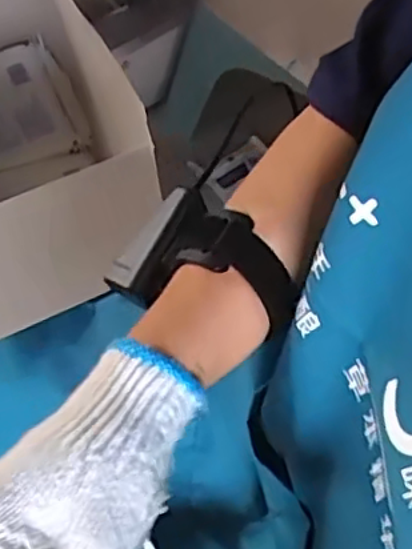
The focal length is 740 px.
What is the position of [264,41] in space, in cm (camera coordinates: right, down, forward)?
(8.9, -35.6, 113.1)

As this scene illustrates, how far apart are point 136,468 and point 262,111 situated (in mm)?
972

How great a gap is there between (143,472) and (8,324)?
0.283m

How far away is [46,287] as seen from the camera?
1.896 ft

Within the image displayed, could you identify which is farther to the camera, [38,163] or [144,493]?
[38,163]

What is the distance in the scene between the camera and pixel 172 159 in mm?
1239

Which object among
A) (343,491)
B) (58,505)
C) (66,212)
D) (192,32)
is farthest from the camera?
(192,32)

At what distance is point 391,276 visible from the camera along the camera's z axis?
1.020 feet

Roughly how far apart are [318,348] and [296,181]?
0.285ft

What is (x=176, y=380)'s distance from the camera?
13.48 inches

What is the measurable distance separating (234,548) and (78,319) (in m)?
0.191

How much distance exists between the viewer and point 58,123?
30.51 inches

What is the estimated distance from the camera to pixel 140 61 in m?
1.121

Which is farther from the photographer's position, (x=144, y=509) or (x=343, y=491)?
(x=343, y=491)

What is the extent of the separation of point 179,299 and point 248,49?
0.826m

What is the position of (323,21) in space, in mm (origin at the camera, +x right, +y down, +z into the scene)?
(184, -399, 1174)

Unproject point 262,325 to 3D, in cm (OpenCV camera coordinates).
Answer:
(2.8, 2.6, 37.9)

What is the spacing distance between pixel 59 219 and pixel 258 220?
0.238 metres

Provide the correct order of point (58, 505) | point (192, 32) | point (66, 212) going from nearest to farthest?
point (58, 505)
point (66, 212)
point (192, 32)

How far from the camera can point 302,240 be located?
1.252 ft

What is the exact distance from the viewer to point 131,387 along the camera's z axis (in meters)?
0.335

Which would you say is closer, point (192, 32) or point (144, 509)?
point (144, 509)

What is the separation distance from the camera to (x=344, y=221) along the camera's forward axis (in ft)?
1.030
